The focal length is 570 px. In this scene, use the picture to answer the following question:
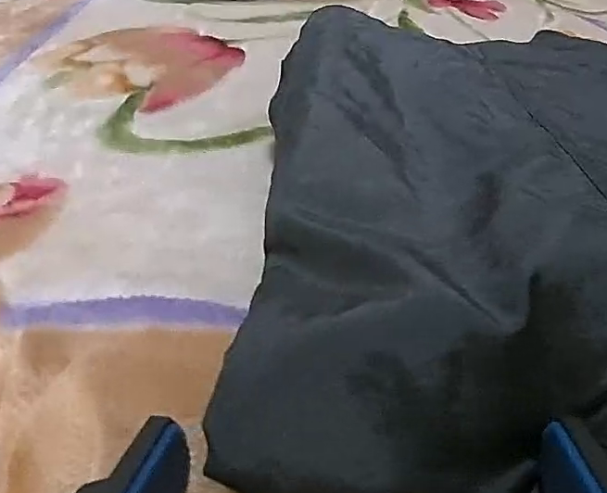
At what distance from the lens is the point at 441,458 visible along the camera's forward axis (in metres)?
0.107

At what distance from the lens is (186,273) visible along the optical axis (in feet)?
0.571

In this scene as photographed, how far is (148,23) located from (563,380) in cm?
41.7

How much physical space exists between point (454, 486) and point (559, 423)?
26mm

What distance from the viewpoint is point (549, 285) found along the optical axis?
0.383 feet

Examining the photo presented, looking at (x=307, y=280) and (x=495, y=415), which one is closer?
(x=495, y=415)

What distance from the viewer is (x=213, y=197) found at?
22.2 centimetres

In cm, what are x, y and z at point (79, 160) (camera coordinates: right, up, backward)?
(-10.4, 4.0, -24.8)

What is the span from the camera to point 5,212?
0.675 feet

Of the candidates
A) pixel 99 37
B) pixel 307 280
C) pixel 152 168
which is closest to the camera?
pixel 307 280

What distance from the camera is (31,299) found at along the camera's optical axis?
0.161 metres

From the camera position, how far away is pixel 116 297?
0.161 m

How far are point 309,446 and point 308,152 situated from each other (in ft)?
0.323

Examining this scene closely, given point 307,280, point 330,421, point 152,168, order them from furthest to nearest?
1. point 152,168
2. point 307,280
3. point 330,421

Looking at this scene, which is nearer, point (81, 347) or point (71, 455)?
point (71, 455)

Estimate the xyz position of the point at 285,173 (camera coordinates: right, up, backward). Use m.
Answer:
(-0.005, 0.022, -0.171)

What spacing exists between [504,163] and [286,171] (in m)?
0.065

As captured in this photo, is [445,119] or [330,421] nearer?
[330,421]

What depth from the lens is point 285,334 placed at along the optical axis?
11.8cm

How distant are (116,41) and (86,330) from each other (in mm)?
310

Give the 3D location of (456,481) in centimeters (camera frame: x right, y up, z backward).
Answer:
(3.1, -4.8, -10.7)

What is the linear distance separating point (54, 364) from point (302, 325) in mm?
69

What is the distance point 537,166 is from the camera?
15.6cm
